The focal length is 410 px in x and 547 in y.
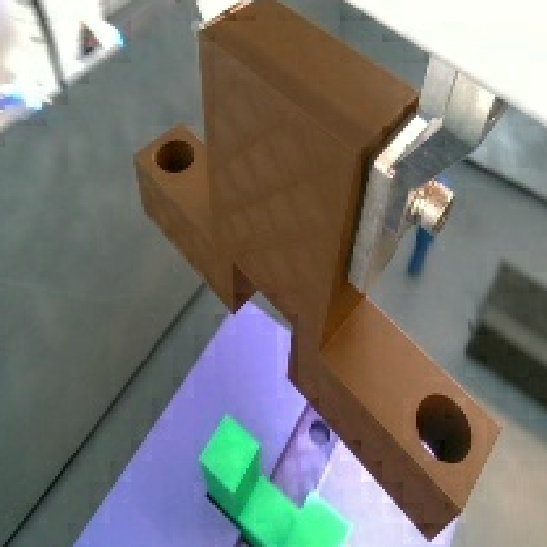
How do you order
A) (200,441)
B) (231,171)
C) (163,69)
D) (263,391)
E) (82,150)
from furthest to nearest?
(163,69) → (82,150) → (263,391) → (200,441) → (231,171)

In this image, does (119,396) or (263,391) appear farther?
(119,396)

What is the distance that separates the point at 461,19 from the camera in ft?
0.22

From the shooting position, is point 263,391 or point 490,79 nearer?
point 490,79

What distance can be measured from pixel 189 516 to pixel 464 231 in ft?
1.36

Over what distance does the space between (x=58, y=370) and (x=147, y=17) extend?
27.98 inches

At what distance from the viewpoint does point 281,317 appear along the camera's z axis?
46.0 cm

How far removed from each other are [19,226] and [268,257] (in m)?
0.31

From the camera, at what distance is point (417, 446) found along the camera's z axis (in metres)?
0.15

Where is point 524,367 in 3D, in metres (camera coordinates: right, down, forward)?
(0.243, 0.068, 0.395)

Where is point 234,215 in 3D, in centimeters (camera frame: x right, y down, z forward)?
(-1.6, -1.8, 16.7)

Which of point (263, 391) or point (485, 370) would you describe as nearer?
point (263, 391)

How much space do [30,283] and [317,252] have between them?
1.093 feet

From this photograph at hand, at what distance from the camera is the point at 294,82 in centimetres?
12.2

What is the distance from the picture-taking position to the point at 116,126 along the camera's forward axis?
43.4 centimetres

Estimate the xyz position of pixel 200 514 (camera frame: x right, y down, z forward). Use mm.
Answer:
(-56, 138, 310)

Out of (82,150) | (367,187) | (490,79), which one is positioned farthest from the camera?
(82,150)

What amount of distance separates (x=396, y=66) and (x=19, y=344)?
56.2 centimetres

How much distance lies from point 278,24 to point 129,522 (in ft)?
0.94

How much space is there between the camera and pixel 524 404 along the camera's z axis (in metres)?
0.41

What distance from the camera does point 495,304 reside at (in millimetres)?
456

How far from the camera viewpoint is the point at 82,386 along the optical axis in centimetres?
38.8

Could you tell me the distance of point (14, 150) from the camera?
368mm
